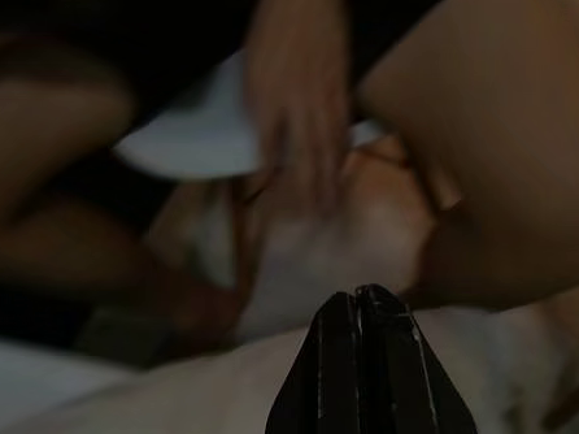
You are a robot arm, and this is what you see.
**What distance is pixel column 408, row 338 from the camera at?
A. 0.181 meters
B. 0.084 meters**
B

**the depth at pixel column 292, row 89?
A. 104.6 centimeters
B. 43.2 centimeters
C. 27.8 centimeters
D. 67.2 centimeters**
B

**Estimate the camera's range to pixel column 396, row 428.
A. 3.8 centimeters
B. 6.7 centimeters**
B

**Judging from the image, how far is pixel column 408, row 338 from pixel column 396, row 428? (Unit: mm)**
19 millimeters.

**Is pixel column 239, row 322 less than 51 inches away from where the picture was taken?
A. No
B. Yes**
B

